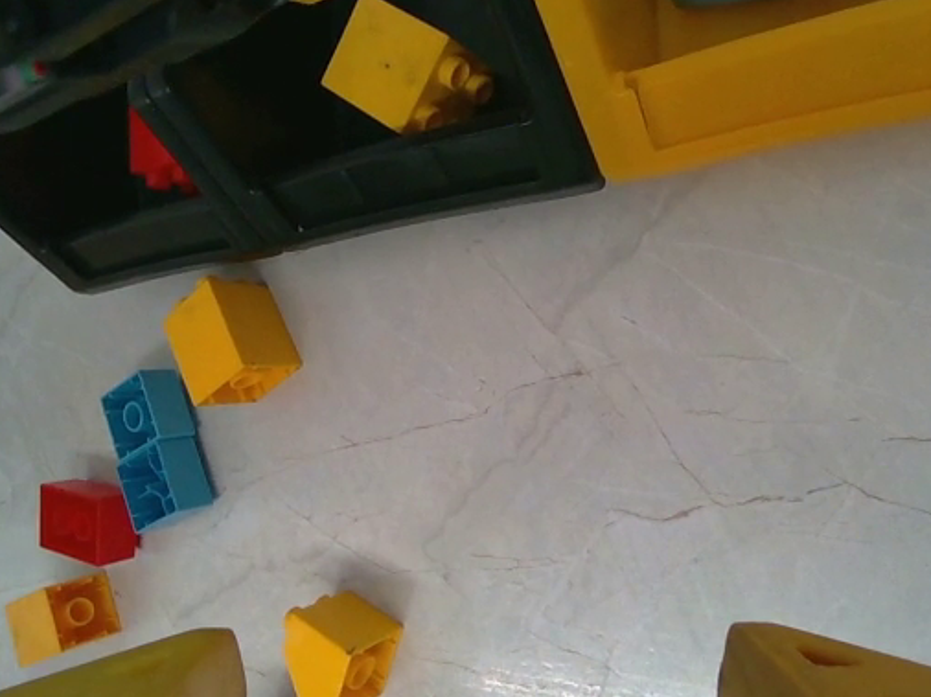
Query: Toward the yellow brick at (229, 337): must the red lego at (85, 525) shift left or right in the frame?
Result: right
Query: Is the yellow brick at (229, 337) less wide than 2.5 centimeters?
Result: nope
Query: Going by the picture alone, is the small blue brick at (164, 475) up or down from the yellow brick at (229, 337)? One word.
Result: down
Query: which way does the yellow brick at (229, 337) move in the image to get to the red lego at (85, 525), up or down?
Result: down
